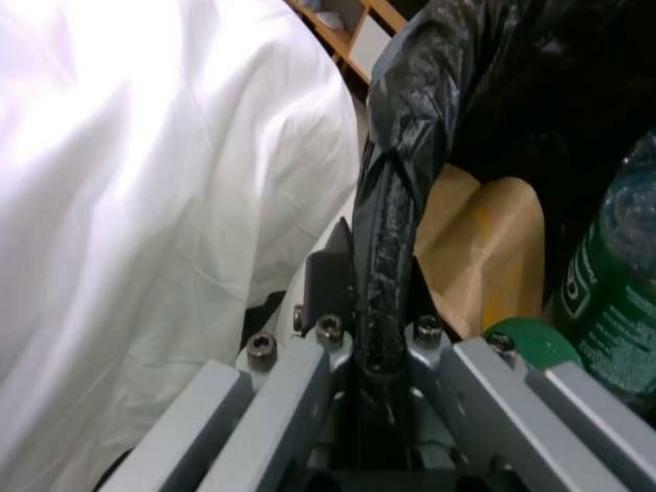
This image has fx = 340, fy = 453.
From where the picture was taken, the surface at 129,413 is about 22 cm away.
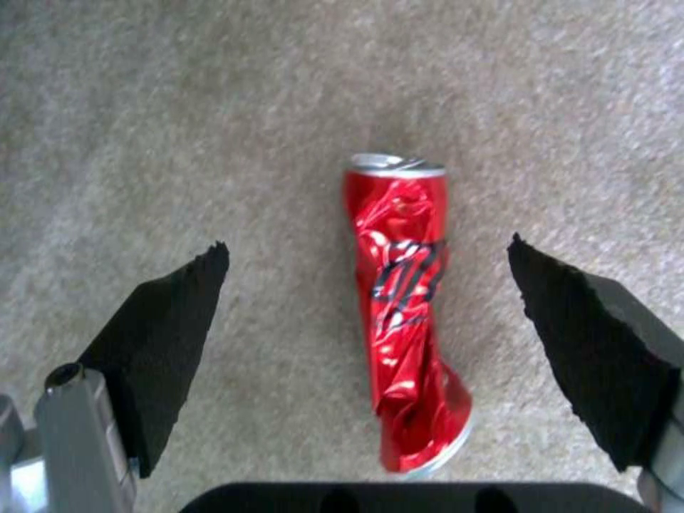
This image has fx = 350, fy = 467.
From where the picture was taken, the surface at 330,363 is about 22 cm away.
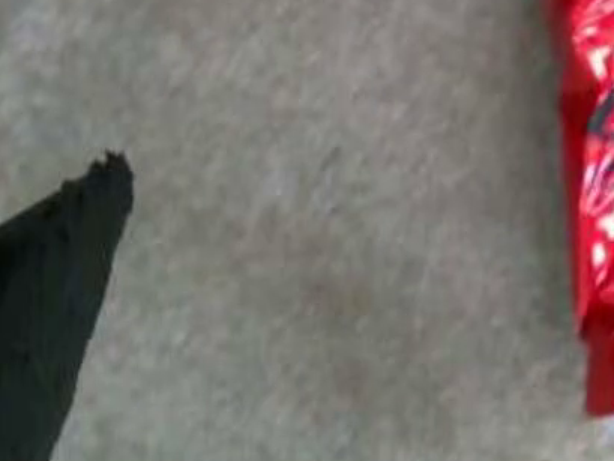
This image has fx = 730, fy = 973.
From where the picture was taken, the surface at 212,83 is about 30 cm away.
